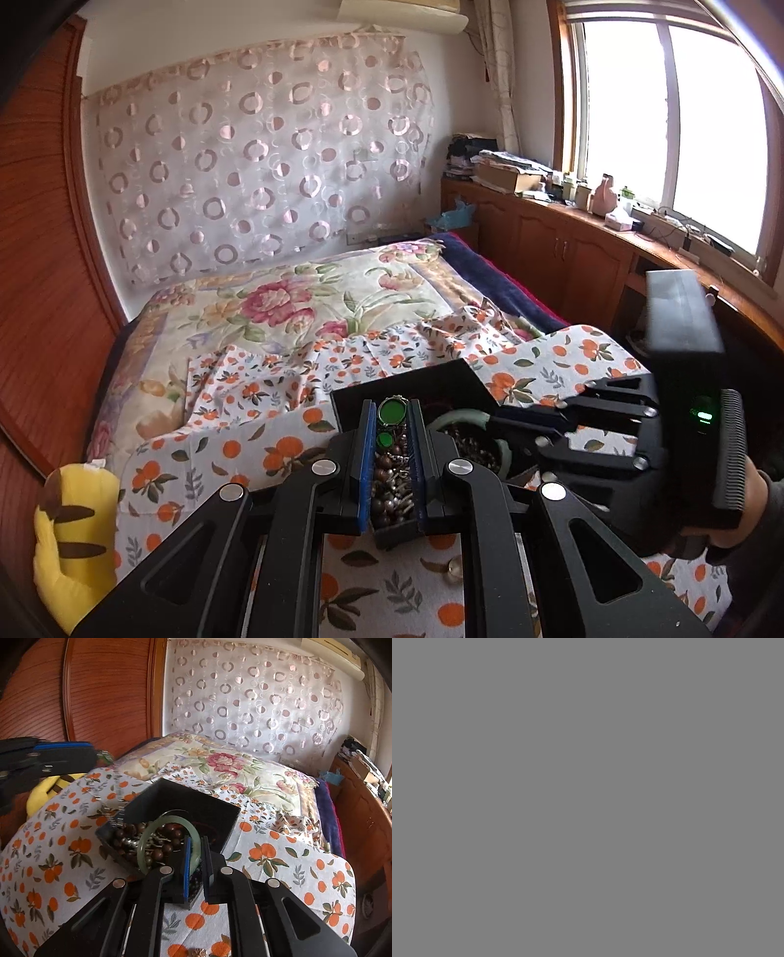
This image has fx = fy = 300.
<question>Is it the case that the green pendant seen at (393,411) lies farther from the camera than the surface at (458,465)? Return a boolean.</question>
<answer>True</answer>
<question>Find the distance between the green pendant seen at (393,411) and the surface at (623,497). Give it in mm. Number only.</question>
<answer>122</answer>
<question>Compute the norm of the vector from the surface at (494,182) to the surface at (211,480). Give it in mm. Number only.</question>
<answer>1916</answer>
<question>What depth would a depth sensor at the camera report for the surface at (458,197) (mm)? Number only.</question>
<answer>1930</answer>
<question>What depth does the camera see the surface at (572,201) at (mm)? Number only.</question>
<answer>1418</answer>
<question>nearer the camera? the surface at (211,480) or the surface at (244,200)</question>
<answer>surface at (211,480)</answer>
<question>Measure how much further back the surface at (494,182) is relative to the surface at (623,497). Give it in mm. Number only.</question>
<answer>1505</answer>
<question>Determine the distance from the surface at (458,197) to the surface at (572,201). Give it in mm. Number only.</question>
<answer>804</answer>
